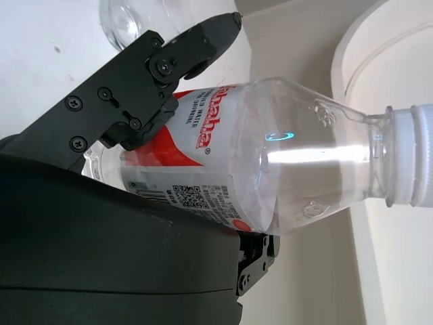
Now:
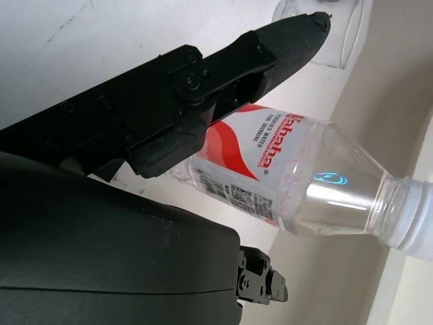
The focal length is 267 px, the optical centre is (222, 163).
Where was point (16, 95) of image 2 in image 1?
out of view
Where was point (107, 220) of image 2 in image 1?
on the gripper
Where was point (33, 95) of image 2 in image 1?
out of view
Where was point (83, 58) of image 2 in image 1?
out of view
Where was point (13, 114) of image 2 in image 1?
out of view
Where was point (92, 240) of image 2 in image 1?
on the gripper
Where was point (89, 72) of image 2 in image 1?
out of view
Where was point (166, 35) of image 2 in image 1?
out of view
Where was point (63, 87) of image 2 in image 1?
out of view
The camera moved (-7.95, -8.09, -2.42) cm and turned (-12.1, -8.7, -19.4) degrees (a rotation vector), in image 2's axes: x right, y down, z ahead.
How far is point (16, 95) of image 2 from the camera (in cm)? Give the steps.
Same point in image 1: out of view, so can't triangulate
Depth ≈ 11.3 cm
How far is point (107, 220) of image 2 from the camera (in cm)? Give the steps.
Same point in image 1: it moves with the camera, so can't triangulate
Depth ≈ 5.9 cm
